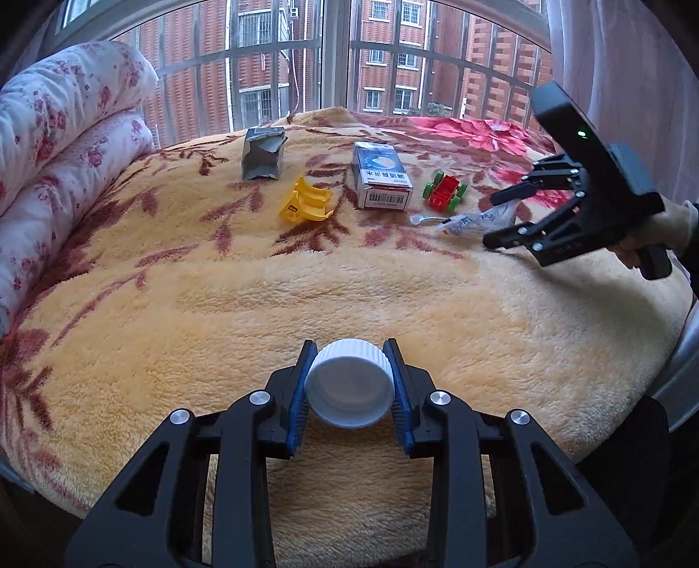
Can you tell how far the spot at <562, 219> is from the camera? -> Roughly 159 mm
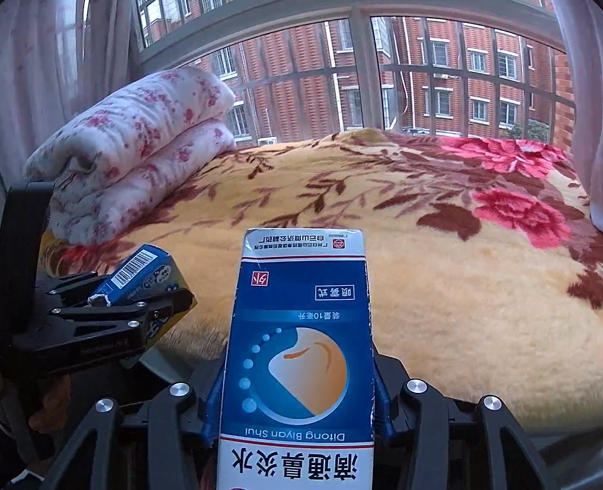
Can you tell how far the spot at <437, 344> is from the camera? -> Roughly 177 mm
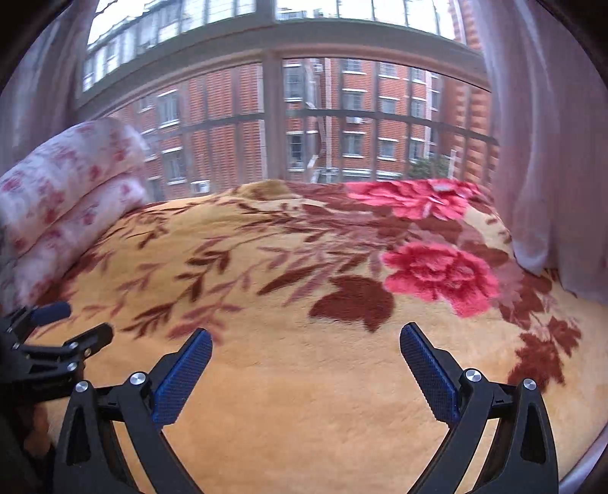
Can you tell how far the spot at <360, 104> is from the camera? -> Roughly 575 mm
